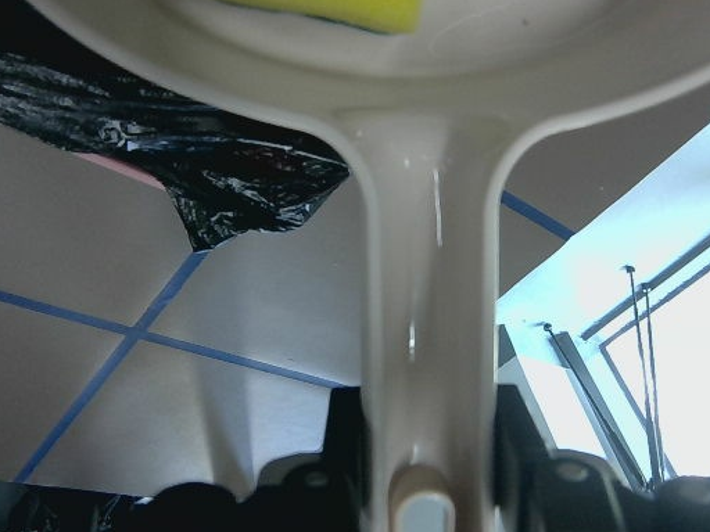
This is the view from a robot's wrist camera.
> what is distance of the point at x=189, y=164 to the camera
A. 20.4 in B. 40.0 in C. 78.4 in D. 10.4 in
D
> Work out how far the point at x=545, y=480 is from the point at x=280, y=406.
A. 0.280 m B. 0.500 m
B
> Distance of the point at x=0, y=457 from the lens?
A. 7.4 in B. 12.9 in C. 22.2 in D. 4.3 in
C
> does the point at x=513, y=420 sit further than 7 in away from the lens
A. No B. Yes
A
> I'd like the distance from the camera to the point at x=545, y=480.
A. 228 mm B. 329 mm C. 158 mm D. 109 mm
D
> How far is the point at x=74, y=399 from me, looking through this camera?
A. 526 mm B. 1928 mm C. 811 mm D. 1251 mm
A
